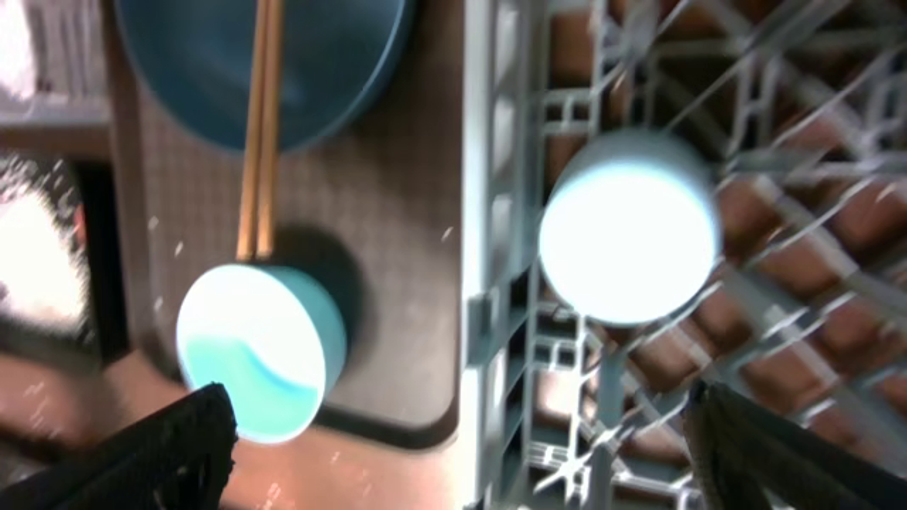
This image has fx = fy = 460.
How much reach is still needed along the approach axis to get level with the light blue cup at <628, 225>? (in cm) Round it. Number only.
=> 6
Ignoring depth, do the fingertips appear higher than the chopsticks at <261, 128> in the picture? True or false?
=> False.
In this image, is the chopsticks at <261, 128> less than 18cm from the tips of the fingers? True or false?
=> False.
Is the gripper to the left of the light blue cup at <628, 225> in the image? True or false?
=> True.
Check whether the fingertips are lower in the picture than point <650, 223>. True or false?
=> True.
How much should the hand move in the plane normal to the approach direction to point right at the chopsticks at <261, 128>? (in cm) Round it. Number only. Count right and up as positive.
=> (-11, 3)
